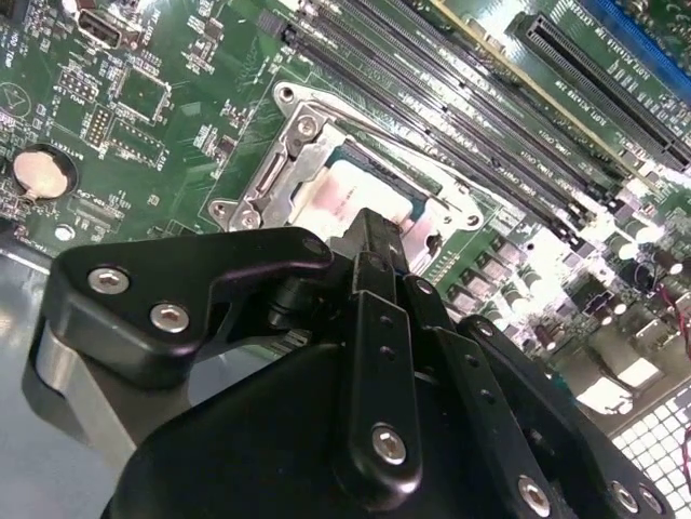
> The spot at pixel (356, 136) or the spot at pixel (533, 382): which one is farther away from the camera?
the spot at pixel (356, 136)
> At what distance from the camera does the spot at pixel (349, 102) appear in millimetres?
164 millimeters
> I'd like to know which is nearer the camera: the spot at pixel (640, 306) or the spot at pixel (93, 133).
the spot at pixel (93, 133)
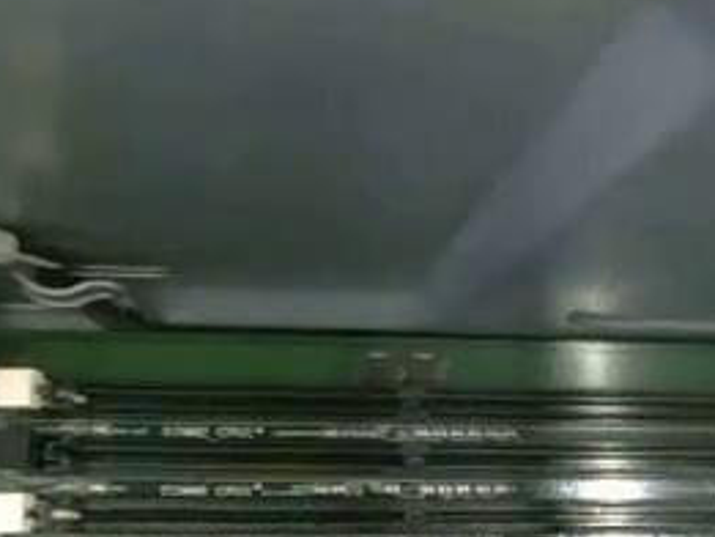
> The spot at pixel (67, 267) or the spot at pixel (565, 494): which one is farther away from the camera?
the spot at pixel (565, 494)
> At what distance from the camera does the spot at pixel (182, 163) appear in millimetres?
131 millimeters
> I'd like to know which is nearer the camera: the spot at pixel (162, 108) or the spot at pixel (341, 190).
the spot at pixel (162, 108)
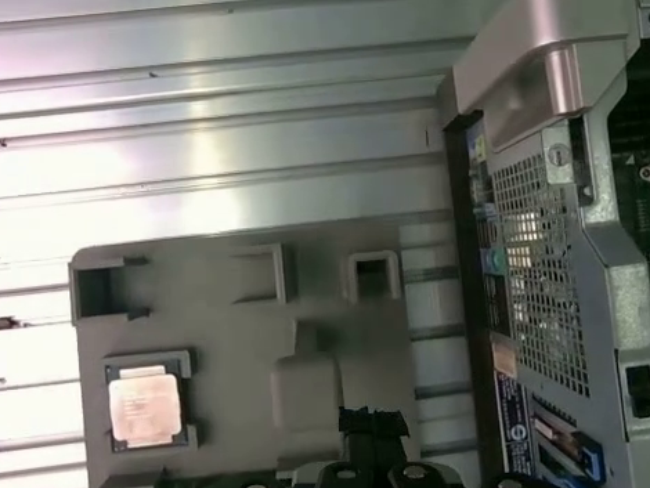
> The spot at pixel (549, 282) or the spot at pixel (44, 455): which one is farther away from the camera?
the spot at pixel (44, 455)
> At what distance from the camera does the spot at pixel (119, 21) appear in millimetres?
370 millimeters
